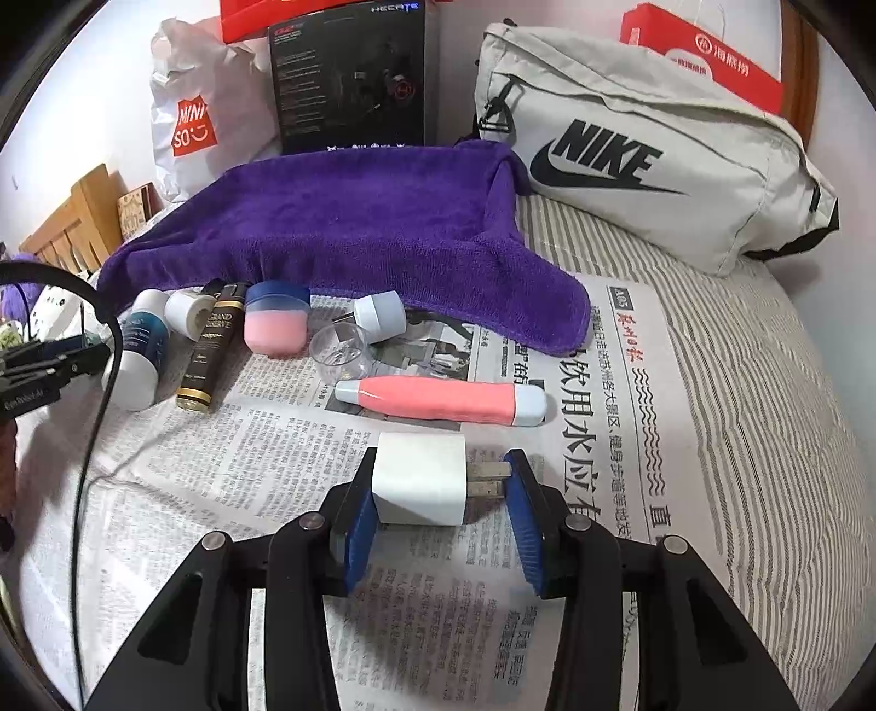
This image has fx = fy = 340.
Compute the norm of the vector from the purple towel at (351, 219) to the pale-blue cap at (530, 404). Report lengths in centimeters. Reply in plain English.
From the purple towel at (351, 219) to the pale-blue cap at (530, 404) it is 21.0 cm.
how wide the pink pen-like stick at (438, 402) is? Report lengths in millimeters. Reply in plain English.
The pink pen-like stick at (438, 402) is approximately 17 mm in width.
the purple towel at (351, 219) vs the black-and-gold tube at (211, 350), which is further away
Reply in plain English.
Between the purple towel at (351, 219) and the black-and-gold tube at (211, 350), the more distant from the lens is the purple towel.
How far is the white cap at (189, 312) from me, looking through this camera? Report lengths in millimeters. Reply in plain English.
In this image, the depth of the white cap at (189, 312) is roughly 146 mm.
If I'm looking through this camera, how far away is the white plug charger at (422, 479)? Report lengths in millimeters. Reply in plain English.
The distance from the camera to the white plug charger at (422, 479) is 98 mm.
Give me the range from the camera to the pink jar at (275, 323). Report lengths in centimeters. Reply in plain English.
The pink jar at (275, 323) appears at a camera distance of 15.0 cm.
